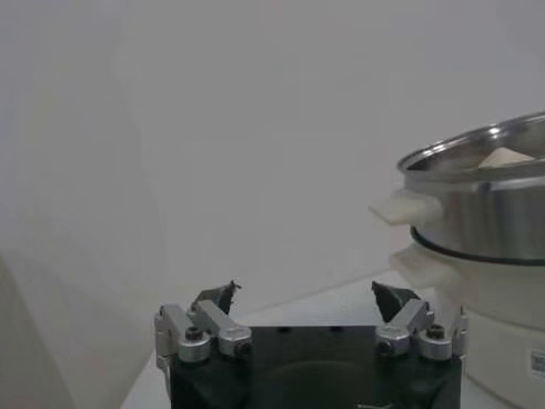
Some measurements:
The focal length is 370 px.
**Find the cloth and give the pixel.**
I can't spot any cloth.

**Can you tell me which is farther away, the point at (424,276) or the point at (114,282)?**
The point at (114,282).

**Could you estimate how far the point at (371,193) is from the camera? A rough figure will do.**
637 millimetres.

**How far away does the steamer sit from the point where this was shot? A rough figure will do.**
246 millimetres.

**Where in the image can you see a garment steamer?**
I don't see any garment steamer in this image.

